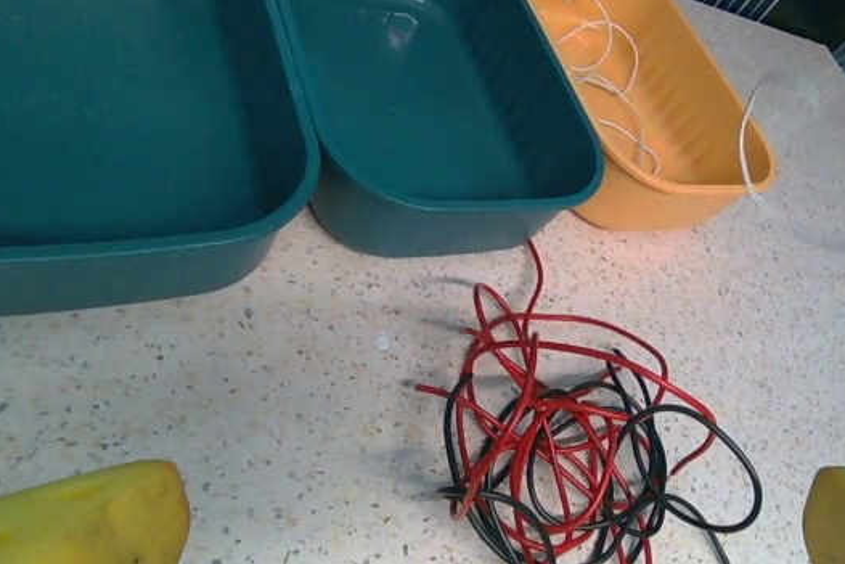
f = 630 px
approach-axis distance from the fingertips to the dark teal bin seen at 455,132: 33.2 cm.
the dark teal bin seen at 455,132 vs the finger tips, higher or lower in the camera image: Higher.
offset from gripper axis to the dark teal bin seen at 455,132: Left by 2.7 cm, down by 3.2 cm.
